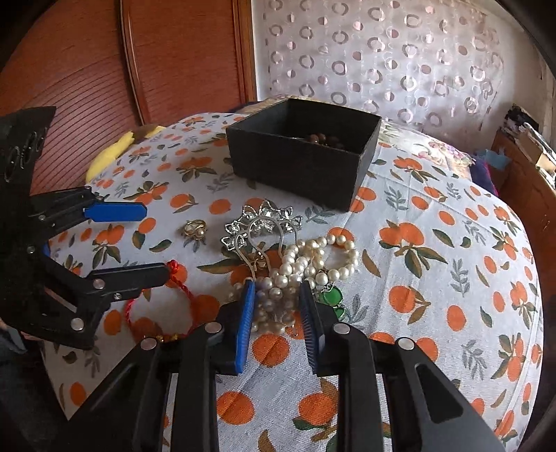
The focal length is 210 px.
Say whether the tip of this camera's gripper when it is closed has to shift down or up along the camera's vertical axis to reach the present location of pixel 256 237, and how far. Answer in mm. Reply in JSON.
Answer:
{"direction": "up", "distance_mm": 34}

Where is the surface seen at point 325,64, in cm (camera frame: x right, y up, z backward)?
(44.5, 157.3, -147.6)

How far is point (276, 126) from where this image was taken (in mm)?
244

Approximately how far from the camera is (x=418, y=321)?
11.2 cm

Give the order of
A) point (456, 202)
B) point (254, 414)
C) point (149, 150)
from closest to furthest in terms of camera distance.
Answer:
point (254, 414) → point (456, 202) → point (149, 150)

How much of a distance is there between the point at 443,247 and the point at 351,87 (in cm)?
202.2

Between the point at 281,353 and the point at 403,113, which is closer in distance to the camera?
the point at 281,353

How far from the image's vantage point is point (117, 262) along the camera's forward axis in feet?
0.501

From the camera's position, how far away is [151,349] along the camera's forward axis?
0.060 meters

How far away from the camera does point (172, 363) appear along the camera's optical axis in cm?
6.1

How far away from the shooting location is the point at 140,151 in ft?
1.006

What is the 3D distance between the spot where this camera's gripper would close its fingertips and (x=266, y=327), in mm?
23

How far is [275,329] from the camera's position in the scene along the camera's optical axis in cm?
11.4

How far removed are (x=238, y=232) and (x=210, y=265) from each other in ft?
0.105

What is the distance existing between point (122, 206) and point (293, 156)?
15.4cm

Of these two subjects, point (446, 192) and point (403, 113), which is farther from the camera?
point (403, 113)

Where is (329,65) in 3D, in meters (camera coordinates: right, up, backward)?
(0.481, 1.550, -1.472)

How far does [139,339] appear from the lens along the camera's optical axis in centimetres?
11.0

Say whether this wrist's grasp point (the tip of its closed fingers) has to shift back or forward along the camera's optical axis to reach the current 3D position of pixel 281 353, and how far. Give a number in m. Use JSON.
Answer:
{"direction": "back", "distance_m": 0.021}

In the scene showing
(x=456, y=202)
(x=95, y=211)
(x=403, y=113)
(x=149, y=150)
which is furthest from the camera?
(x=403, y=113)

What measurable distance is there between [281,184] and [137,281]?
146mm

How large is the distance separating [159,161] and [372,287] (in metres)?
0.306

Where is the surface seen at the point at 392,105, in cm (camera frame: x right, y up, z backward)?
(104.2, 116.3, -147.1)

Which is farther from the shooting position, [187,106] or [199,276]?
[187,106]

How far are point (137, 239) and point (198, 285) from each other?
0.286ft

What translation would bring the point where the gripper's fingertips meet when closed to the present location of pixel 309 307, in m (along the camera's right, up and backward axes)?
(0.014, 0.003, 0.035)

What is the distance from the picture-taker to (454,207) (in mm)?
181
